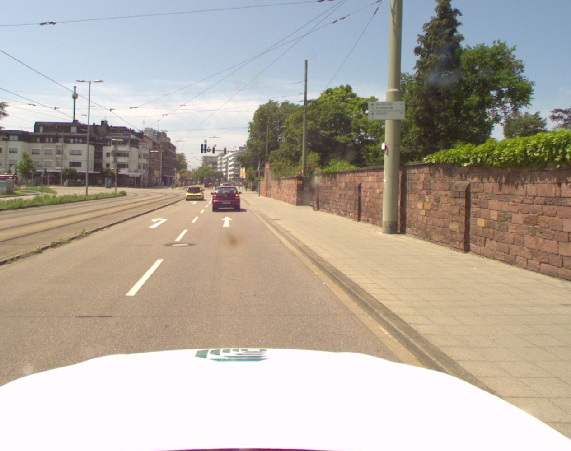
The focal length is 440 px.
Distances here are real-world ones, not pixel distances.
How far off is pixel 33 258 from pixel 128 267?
2.39 meters

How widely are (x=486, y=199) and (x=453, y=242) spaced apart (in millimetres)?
1317

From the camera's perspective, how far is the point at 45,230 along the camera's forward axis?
13.2 meters

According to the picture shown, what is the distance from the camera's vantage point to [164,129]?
3244 cm

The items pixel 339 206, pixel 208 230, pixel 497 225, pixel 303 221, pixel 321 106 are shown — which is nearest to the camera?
pixel 497 225

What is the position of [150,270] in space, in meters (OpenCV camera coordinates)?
(-2.36, 0.76, 7.38)

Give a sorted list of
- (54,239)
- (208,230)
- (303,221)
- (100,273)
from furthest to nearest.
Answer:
1. (303,221)
2. (208,230)
3. (54,239)
4. (100,273)

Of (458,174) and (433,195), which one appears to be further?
(433,195)

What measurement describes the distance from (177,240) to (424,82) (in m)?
17.6

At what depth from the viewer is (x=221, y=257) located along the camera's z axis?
29.4ft

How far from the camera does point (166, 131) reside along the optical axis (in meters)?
33.2

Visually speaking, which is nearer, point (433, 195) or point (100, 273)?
point (100, 273)

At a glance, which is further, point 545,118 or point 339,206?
point 545,118

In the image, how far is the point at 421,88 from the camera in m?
22.7

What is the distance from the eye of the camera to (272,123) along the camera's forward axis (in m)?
62.6

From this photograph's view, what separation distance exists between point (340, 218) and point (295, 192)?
1223cm

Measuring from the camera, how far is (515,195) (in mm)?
8130

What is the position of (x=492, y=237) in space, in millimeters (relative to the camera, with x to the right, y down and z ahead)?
(3722, 182, 8787)

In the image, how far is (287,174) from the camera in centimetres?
3688

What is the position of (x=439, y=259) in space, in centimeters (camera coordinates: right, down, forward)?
(268, 57, 847)

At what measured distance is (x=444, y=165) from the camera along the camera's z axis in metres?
10.5

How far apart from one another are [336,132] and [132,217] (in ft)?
116

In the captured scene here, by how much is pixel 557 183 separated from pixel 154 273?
20.8 feet
